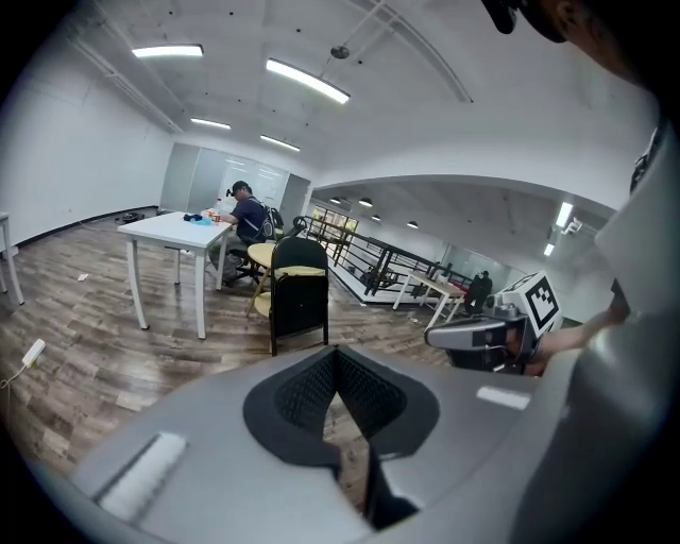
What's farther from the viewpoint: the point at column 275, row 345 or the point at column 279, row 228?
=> the point at column 279, row 228
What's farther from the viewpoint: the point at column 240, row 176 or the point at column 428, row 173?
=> the point at column 240, row 176
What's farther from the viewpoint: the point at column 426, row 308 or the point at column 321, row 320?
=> the point at column 426, row 308
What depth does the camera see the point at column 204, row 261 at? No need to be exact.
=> 0.8 m
